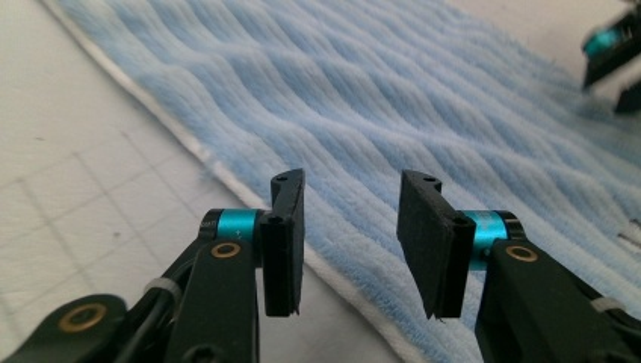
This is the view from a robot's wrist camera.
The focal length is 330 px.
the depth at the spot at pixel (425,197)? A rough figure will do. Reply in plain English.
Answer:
About 86 mm.
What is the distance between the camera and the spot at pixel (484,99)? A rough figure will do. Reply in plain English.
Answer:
It's about 215 mm away.
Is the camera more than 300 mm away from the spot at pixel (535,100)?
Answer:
no
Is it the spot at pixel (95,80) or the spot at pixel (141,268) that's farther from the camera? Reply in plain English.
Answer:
The spot at pixel (95,80).
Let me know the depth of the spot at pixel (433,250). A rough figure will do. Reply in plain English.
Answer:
It's about 79 mm away.
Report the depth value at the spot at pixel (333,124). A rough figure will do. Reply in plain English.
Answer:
Somewhere near 172 mm.
